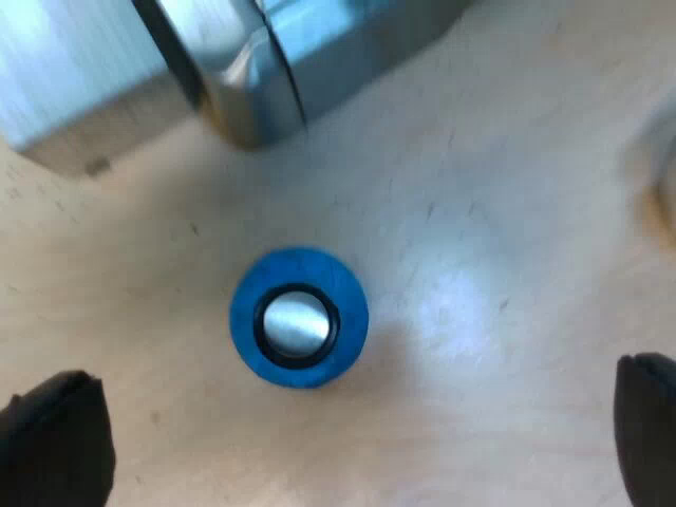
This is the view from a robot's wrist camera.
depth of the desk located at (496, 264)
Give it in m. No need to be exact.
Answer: Around 0.25 meters
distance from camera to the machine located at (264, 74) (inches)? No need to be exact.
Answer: Around 7 inches
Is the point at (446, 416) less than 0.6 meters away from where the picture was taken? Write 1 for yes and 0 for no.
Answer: 1
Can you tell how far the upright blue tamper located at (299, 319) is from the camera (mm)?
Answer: Around 231 millimeters
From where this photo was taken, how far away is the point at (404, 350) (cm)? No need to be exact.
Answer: Around 24 centimeters
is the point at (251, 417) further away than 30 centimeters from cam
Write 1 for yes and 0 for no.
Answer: 0
